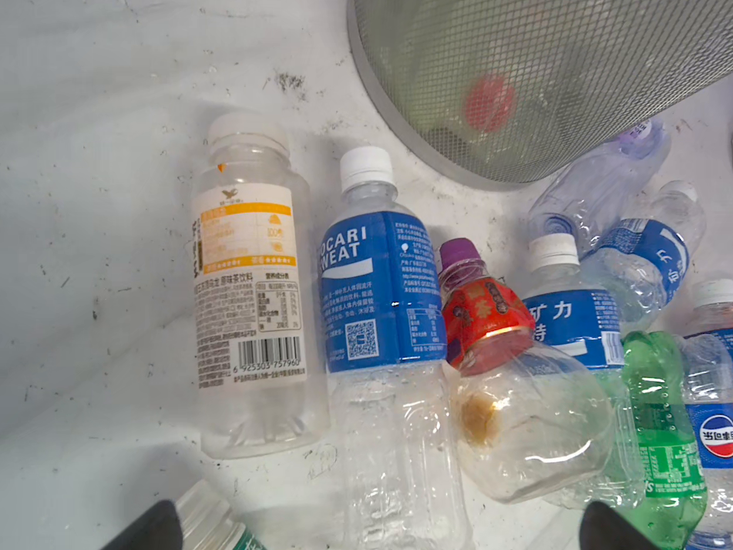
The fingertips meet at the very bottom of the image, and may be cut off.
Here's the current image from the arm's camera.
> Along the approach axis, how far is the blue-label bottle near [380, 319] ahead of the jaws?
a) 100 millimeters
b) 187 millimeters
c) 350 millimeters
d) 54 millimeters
a
